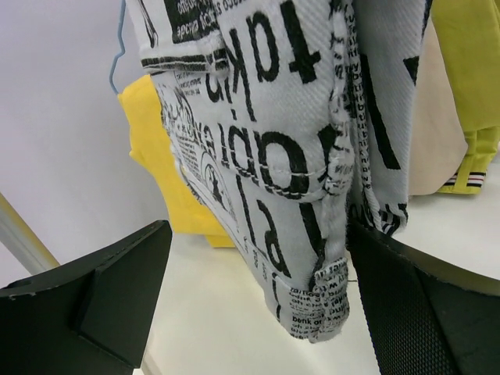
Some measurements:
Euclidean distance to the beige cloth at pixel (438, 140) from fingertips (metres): 0.306
